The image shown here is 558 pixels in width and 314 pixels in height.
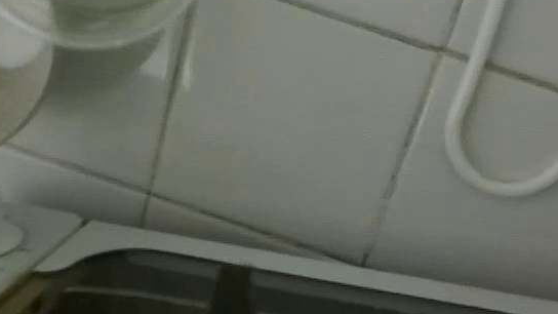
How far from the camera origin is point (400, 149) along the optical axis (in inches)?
13.54

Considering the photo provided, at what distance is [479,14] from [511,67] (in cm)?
2.6

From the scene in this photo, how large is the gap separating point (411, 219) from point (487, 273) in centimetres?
4.6

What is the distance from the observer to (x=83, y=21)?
0.256 metres

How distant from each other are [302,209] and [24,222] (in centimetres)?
12.7

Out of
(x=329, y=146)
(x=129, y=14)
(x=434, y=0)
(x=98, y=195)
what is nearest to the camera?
(x=129, y=14)

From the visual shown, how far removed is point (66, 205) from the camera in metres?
0.392

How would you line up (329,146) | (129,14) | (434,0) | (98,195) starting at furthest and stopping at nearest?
(98,195), (329,146), (434,0), (129,14)

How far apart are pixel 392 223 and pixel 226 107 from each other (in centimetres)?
9.6

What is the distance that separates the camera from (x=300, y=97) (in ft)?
1.138

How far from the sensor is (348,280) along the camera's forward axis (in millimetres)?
326

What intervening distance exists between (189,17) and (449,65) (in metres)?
0.118

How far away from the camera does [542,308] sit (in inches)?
12.42

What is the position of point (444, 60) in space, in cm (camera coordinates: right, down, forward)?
(7.2, -4.2, 32.7)

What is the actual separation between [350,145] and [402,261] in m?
0.063

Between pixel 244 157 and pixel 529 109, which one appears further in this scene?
pixel 244 157

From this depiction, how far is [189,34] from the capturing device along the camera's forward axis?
1.146ft

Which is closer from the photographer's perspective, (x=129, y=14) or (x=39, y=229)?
(x=129, y=14)

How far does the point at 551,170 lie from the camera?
0.329m

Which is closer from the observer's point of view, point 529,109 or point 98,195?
point 529,109

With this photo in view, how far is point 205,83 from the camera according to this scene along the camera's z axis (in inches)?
13.97

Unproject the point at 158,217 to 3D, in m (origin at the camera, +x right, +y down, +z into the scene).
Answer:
(-0.061, 0.031, 0.382)

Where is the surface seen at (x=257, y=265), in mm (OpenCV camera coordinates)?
(-9, 48, 332)
